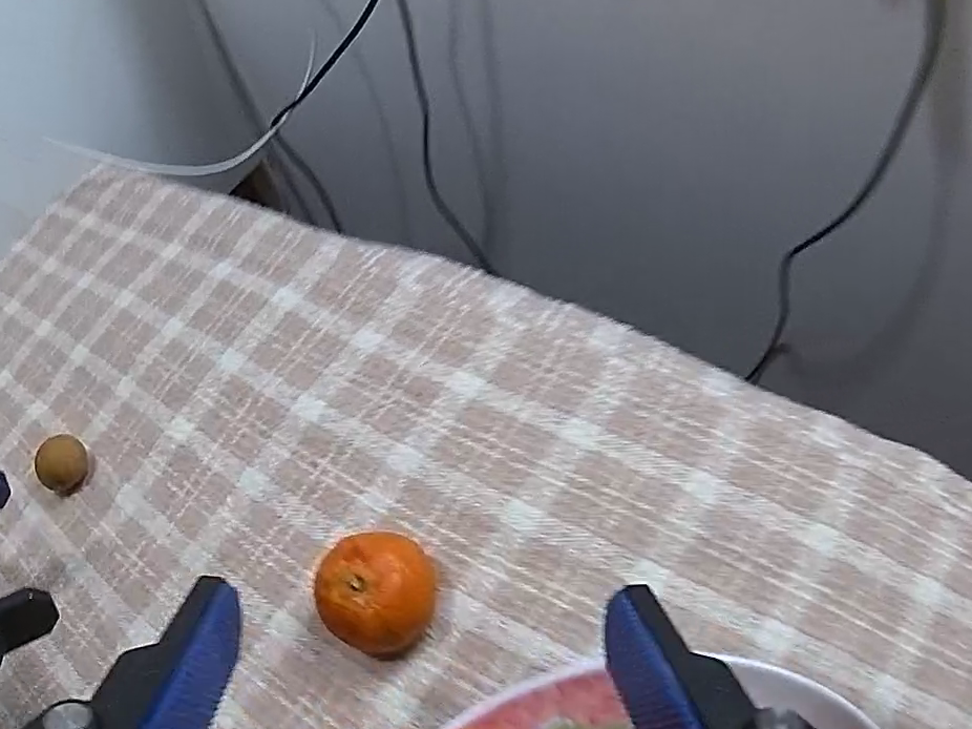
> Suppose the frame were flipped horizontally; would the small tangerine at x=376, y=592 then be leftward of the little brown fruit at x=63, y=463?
Yes
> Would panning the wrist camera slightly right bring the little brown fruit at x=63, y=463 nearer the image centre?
No
